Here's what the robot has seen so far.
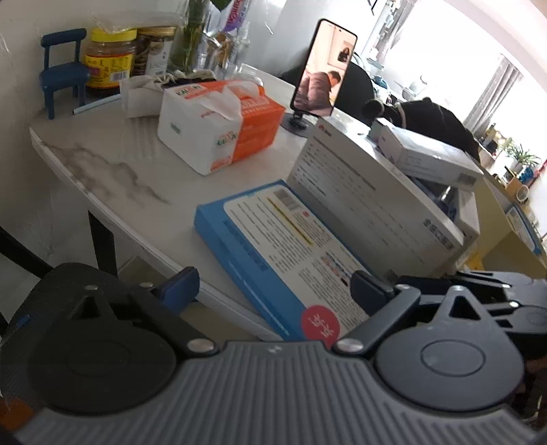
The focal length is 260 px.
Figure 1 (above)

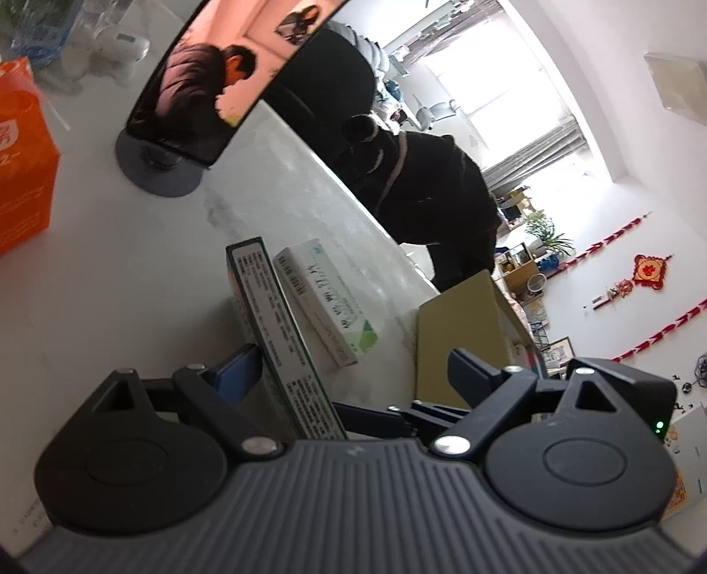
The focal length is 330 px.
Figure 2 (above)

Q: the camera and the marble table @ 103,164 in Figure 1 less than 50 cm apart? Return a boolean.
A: true
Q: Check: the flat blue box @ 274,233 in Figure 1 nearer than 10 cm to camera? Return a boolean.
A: false
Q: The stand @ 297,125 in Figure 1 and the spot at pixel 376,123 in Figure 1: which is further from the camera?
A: the stand @ 297,125 in Figure 1
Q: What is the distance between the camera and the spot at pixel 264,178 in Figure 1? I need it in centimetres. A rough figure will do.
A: 29 cm
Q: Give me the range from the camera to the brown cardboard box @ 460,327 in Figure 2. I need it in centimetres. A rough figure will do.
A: 37 cm
